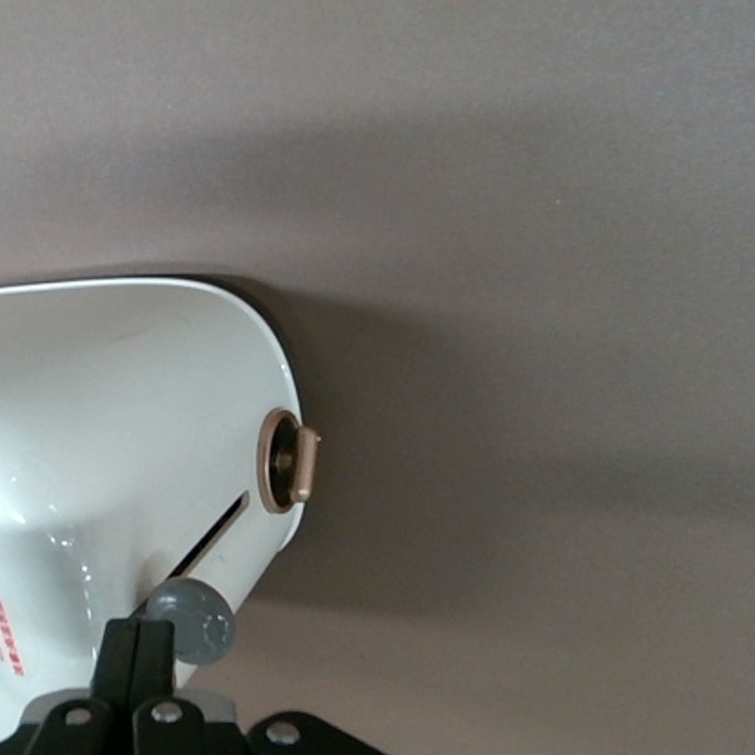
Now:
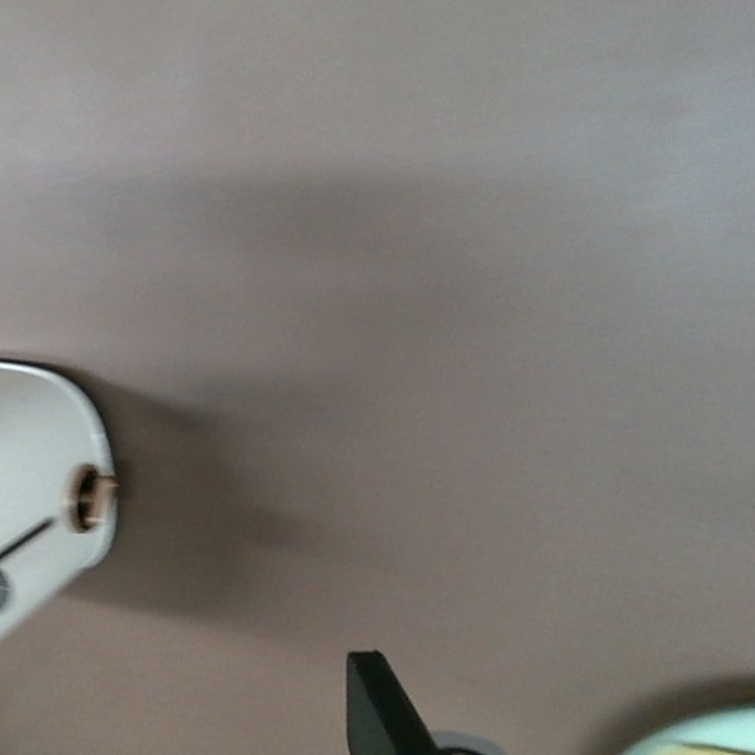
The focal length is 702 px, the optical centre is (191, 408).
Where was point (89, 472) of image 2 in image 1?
[283, 422]
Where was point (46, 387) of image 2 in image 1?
[205, 301]
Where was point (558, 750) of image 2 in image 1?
out of view
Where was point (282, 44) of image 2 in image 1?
out of view
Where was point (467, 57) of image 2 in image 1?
out of view
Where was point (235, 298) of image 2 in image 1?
[503, 131]
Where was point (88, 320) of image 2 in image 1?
[253, 203]
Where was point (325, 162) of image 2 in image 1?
out of view
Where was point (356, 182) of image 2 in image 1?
out of view
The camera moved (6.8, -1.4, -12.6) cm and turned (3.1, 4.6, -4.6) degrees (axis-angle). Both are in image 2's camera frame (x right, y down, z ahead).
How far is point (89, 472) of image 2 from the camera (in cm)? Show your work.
In image 1: (283, 422)
Lens distortion: small
Without the rotation = (283, 422) rotated by (-3.1, -4.6, 4.6) degrees = (223, 465)
Disparity in x = 223 - 89 = 134 px
Pixels from centre = 223 - 191 = 32 px
Depth = (focal length * move right - pixels from centre * move ahead) / disparity = (702 * 6.8 - 32 * (-12.6)) / 134 = (4773.6 - (-403.2)) / 134 = 5176.8 / 134 = 38.6 cm
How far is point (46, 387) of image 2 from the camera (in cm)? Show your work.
In image 1: (205, 301)
Lens distortion: small
Without the rotation = (205, 301) rotated by (-3.1, -4.6, 4.6) degrees = (156, 339)
Disparity in x = 156 - 46 = 110 px
Pixels from centre = 156 - 191 = -35 px
Depth = (focal length * move right - pixels from centre * move ahead) / disparity = (702 * 6.8 - (-35) * (-12.6)) / 110 = (4773.6 - 441) / 110 = 4332.6 / 110 = 39.4 cm
